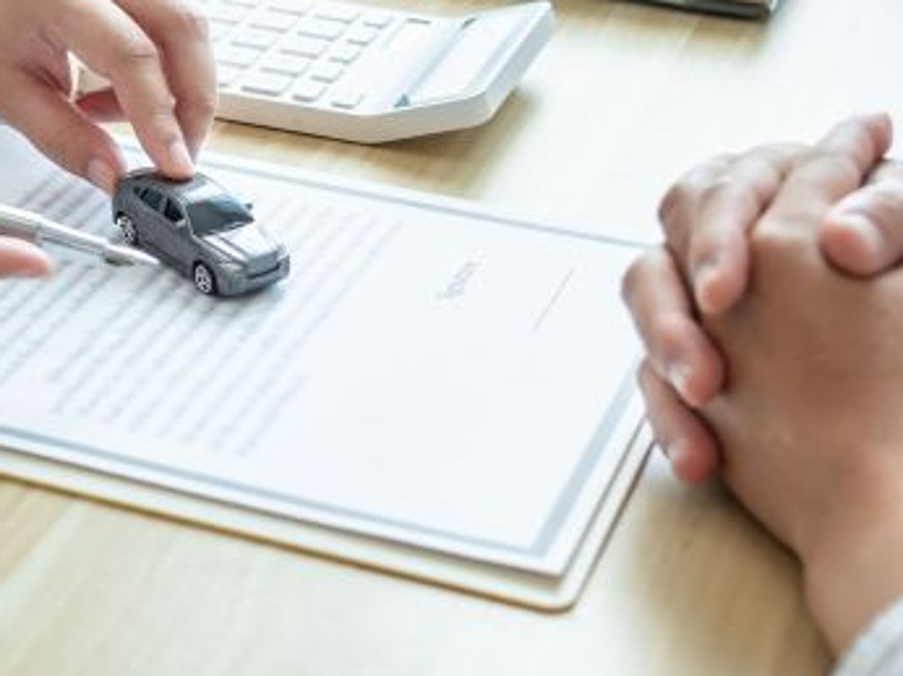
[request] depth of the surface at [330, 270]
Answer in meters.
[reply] 0.983 m
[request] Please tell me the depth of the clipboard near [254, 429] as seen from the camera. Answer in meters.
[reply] 0.905 m
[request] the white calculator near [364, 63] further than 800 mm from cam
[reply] Yes
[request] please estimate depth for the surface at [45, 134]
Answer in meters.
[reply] 1.037 m
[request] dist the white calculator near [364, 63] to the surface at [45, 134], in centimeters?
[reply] 12.4 cm
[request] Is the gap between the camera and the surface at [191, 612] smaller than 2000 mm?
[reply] Yes
